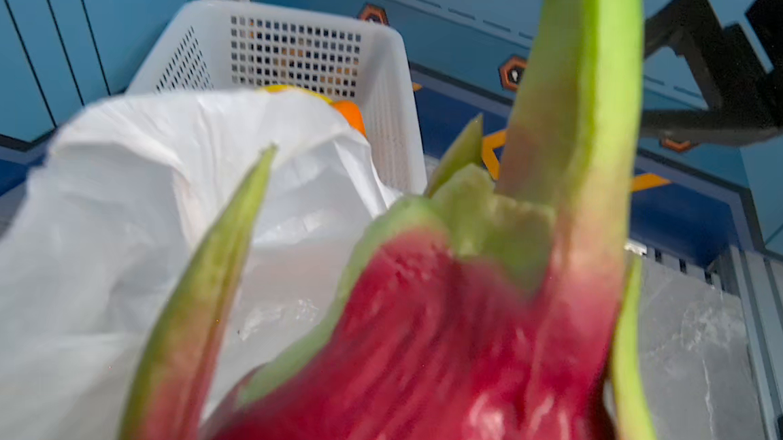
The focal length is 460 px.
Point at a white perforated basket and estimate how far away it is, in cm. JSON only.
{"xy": [227, 43], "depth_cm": 58.7}
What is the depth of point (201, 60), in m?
0.56
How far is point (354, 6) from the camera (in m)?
0.60
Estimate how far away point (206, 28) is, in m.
0.57
